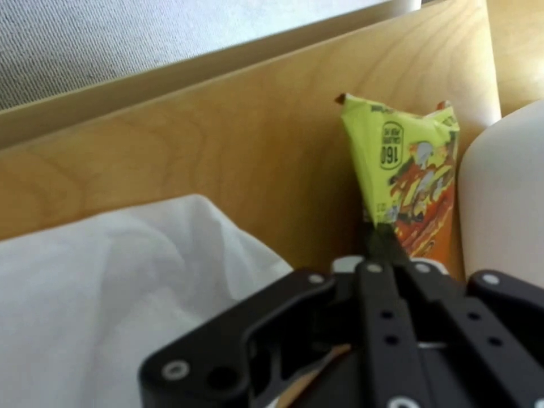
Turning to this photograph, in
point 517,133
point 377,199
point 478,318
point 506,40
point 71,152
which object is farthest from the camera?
point 506,40

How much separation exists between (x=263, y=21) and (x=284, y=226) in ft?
3.692

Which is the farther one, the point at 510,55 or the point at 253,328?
the point at 510,55

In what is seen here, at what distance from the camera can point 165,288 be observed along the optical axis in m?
0.124

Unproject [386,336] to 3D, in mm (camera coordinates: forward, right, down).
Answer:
(88, 25, 28)

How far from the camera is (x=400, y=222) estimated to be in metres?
0.176

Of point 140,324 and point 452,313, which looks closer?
point 452,313

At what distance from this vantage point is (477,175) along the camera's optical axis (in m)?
0.259

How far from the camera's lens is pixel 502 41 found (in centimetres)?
136.1

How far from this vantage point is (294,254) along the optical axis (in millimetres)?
174

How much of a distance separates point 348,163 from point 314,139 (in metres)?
0.026

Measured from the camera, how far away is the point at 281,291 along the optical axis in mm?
113

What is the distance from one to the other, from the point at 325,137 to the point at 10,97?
2.517ft

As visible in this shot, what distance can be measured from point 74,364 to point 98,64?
2.869ft

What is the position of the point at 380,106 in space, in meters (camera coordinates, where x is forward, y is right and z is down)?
(0.161, 0.042, -0.038)

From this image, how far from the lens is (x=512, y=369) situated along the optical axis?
0.075m

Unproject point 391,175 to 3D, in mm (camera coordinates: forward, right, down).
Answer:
(167, 49, -12)

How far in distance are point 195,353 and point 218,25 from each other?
1089mm

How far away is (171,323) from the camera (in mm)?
123

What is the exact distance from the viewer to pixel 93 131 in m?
0.118

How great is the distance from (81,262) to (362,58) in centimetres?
16.0

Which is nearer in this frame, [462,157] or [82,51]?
[462,157]

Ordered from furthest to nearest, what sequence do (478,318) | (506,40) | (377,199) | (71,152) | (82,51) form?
(506,40) > (82,51) > (377,199) > (71,152) > (478,318)
